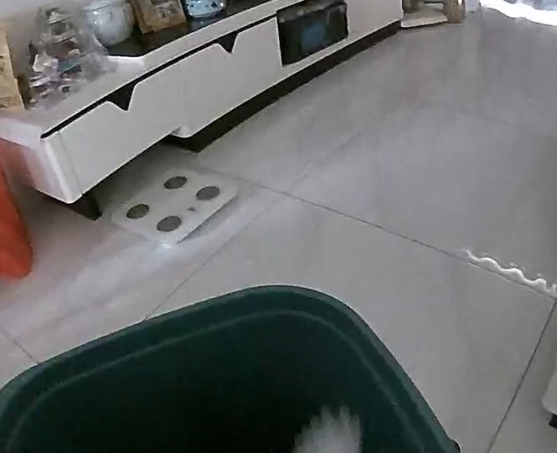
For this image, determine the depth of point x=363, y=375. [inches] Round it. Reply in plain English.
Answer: The range from the camera to point x=363, y=375 is 9 inches.
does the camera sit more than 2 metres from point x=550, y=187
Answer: no
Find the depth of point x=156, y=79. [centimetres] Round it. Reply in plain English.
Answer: The camera sees point x=156, y=79 at a depth of 158 centimetres.
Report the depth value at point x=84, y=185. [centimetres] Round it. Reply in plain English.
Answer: The camera sees point x=84, y=185 at a depth of 148 centimetres.
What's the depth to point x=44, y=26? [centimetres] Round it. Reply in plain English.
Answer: Point x=44, y=26 sits 146 centimetres from the camera.
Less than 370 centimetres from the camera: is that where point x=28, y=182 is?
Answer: yes
